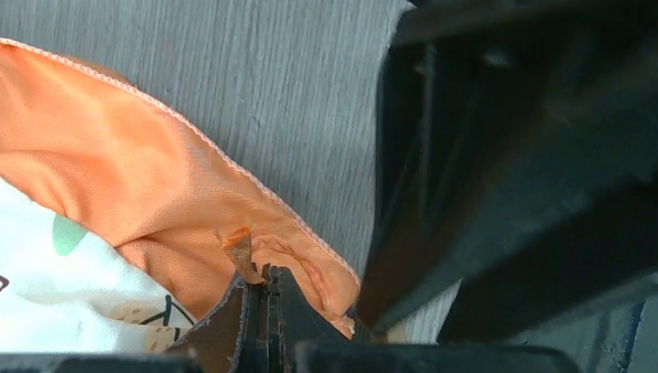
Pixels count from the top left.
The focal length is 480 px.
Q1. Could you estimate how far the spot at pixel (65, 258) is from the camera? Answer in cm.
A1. 11.8 centimeters

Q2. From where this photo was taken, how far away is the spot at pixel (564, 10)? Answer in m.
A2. 0.078 meters

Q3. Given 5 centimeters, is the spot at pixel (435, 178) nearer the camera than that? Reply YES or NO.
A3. NO

